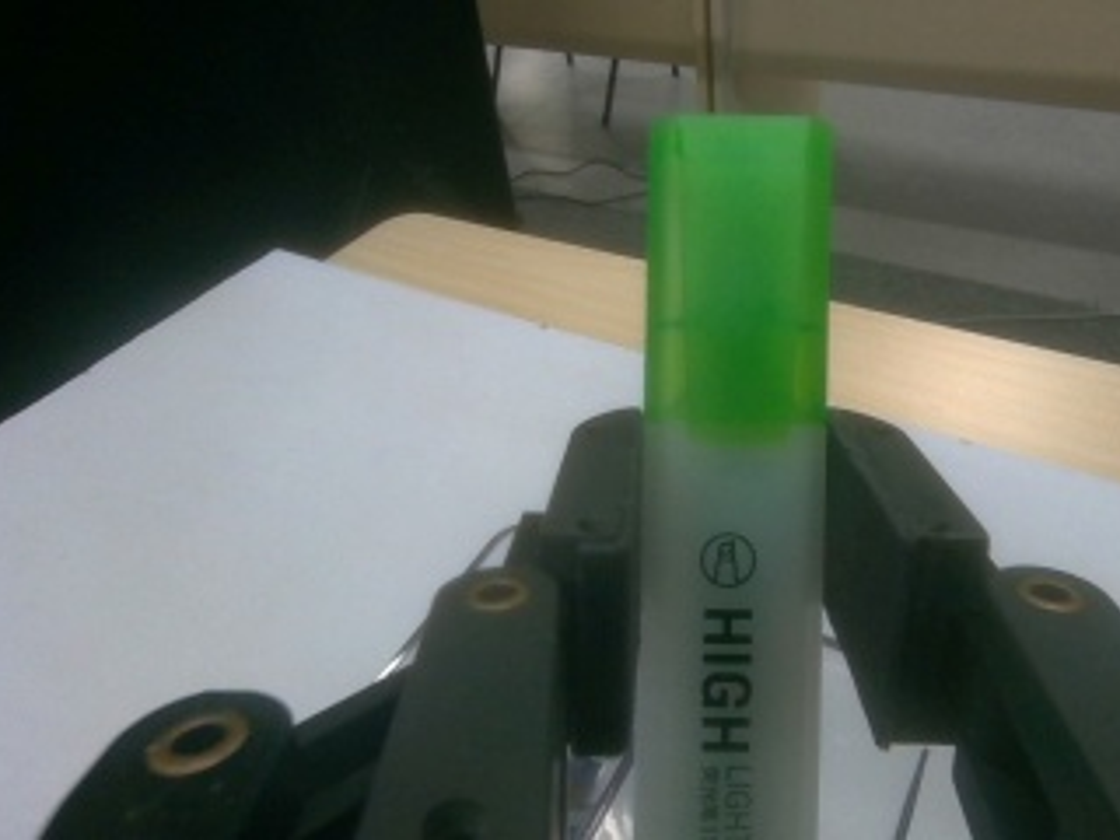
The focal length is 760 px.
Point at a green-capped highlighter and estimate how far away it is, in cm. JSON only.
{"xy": [733, 435], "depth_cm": 8.2}
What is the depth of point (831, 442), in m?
0.089
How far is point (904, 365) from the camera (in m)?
0.361
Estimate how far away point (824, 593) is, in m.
0.092
